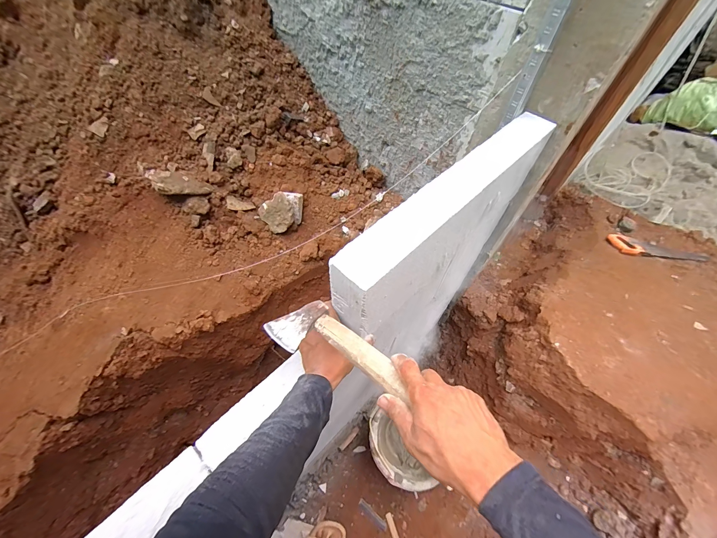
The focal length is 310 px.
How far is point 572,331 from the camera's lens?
3.431ft

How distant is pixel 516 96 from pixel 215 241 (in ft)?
2.744

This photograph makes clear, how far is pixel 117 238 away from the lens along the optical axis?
83.8 centimetres

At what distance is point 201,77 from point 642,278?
1842mm

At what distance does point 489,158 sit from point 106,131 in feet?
3.394

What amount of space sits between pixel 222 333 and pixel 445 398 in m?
0.658

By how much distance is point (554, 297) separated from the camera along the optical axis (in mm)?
1097

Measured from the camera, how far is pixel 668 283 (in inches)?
50.14

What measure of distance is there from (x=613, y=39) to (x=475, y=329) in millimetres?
966

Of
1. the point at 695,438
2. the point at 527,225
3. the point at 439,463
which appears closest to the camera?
the point at 439,463

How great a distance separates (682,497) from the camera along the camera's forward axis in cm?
92.7

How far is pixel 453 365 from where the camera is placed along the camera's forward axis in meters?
1.350

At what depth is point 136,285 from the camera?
2.642 ft

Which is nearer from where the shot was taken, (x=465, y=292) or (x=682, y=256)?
(x=465, y=292)

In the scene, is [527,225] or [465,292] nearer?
[465,292]

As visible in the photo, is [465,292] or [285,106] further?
[465,292]

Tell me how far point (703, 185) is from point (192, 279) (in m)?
2.564

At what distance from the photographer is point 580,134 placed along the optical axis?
1464 mm

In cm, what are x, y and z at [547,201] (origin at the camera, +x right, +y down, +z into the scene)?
(110.2, -39.4, 178.7)

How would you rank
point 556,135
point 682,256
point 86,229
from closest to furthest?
point 556,135
point 86,229
point 682,256

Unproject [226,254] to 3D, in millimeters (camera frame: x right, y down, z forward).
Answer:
(-385, -44, 893)

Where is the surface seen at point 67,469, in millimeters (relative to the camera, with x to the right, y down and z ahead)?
(-755, 520, 793)

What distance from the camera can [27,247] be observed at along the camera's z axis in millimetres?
913
